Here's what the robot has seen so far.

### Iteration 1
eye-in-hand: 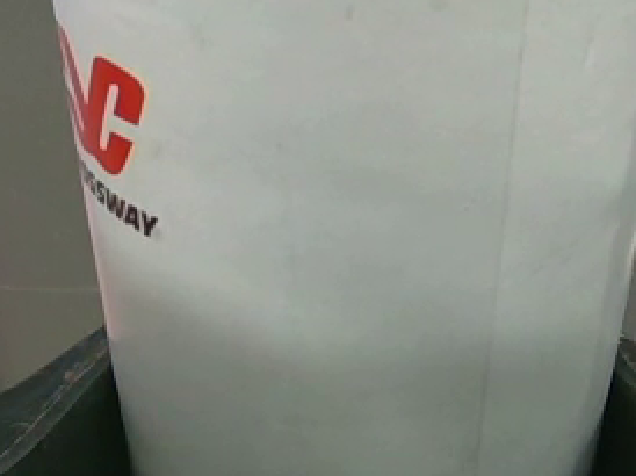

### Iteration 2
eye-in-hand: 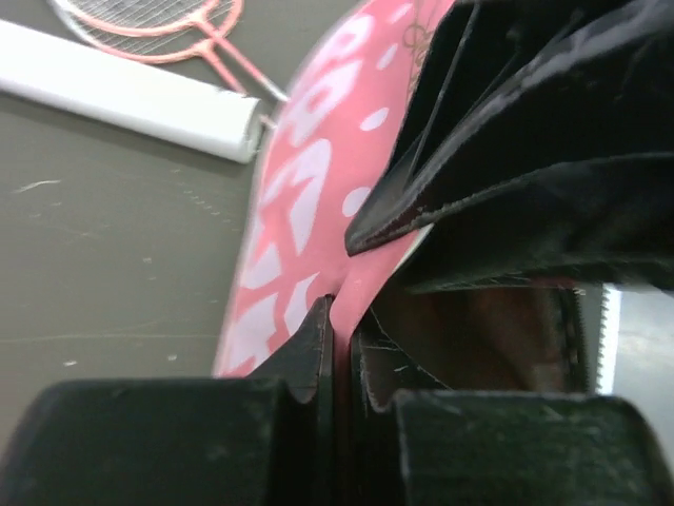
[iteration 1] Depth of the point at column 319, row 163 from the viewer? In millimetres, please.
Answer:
73 millimetres
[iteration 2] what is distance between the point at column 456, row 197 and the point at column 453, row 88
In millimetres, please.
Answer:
32 millimetres

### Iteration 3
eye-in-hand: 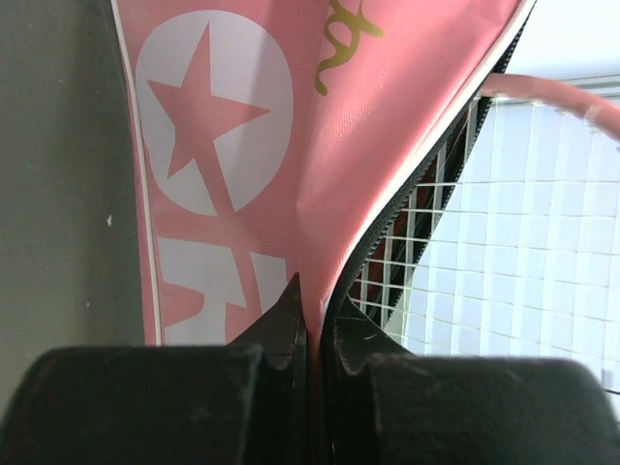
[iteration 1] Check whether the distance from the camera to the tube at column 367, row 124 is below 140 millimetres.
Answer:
Yes
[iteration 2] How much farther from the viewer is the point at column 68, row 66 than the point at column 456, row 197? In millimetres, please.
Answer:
288 millimetres
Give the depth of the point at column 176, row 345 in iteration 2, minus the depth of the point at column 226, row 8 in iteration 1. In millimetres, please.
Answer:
322 millimetres
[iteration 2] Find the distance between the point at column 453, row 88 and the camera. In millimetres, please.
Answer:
106 millimetres
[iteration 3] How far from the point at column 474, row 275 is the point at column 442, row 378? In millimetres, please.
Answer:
749 millimetres
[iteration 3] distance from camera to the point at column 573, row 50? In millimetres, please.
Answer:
570 millimetres
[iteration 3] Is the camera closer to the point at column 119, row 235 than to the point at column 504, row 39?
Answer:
No
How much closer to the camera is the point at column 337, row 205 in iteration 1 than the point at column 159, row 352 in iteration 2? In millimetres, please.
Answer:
311 millimetres
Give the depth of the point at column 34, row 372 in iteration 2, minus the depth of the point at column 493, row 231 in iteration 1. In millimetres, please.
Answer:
288 millimetres
